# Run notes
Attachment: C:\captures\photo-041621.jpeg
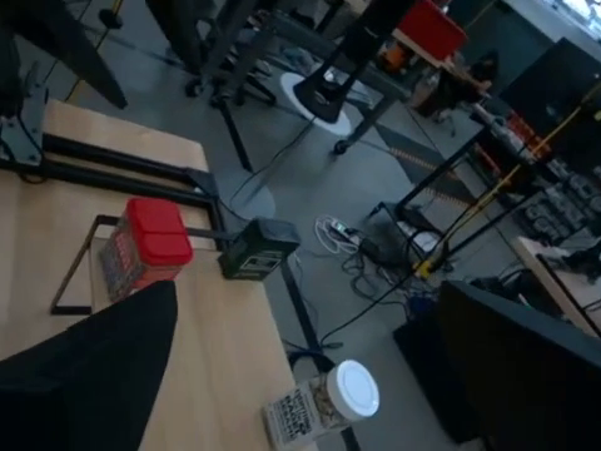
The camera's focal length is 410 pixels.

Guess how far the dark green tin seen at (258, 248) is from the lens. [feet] 1.4 ft
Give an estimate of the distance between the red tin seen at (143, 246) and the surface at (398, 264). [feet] 8.1 ft
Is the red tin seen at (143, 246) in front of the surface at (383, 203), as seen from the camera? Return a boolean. true
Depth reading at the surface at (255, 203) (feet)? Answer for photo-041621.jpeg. 7.1 ft
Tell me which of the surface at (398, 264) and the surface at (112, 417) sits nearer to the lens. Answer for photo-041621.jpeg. the surface at (112, 417)
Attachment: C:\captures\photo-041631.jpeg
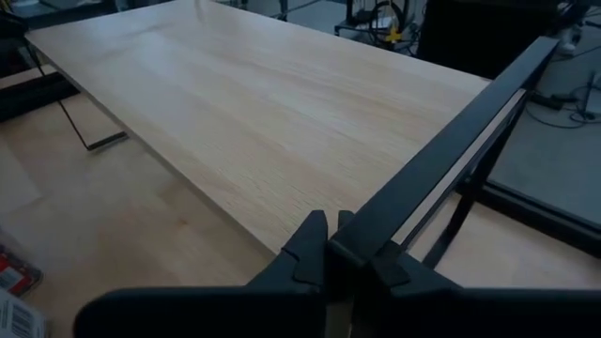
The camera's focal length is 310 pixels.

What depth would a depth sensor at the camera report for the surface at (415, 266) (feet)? 0.2 ft
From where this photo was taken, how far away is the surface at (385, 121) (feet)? 0.6 ft
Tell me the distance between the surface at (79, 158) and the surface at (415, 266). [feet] 1.5 ft
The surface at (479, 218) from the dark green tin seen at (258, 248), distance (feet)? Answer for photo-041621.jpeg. 9.4 ft
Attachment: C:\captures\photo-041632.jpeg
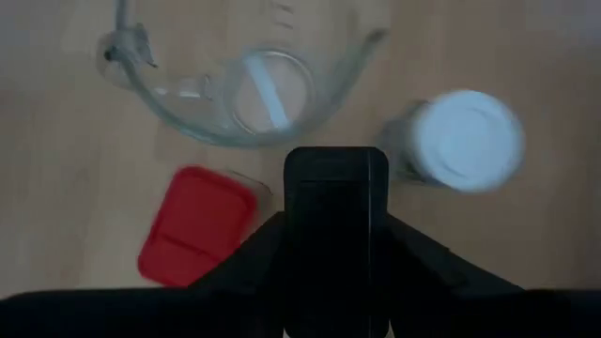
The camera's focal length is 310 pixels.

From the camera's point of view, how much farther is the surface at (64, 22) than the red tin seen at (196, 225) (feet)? 0.3 ft
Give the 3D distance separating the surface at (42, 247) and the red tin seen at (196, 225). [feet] 0.6 ft
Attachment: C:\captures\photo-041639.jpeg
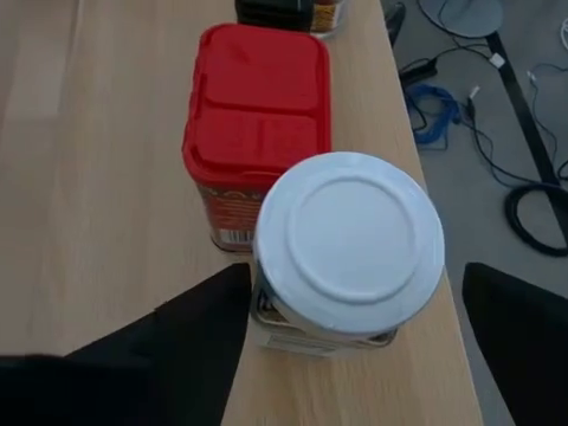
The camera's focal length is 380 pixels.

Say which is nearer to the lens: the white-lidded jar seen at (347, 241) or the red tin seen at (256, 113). the white-lidded jar
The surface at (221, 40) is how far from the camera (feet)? 0.5 ft
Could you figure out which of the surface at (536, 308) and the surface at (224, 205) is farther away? the surface at (224, 205)
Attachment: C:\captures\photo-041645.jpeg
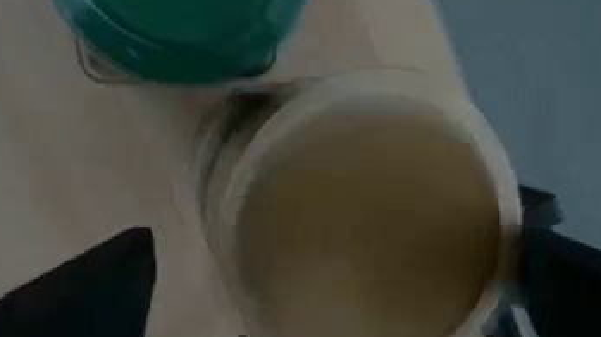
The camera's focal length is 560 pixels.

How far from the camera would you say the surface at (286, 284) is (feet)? 0.3 ft
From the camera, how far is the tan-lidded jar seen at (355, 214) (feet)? 0.3 ft
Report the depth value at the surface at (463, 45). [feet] 4.0 ft
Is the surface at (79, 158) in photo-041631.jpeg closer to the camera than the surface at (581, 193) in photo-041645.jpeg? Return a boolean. true
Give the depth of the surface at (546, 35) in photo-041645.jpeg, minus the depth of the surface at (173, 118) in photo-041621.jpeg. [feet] -3.2 ft
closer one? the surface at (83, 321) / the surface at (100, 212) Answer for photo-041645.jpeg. the surface at (83, 321)
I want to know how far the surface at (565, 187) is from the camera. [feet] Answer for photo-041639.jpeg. 4.2 ft
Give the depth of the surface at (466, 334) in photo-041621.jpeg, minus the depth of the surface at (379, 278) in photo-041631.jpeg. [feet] 0.1 ft
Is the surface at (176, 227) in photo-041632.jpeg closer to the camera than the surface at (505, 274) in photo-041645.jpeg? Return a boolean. false
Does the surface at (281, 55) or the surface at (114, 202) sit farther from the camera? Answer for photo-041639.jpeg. the surface at (114, 202)
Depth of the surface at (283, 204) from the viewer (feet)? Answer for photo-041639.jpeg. 0.3 ft
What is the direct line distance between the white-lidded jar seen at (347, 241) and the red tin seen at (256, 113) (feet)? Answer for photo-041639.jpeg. 0.2 ft
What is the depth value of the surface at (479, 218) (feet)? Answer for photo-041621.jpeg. 9.8 ft
